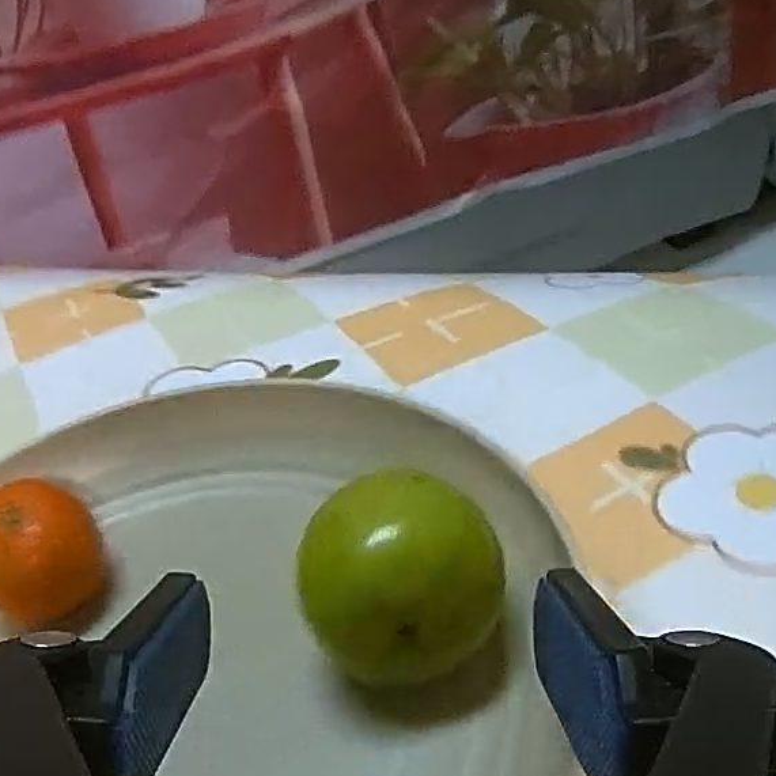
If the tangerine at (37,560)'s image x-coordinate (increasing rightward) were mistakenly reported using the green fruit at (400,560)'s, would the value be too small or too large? Too large
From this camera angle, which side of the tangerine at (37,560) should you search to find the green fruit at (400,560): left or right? Right
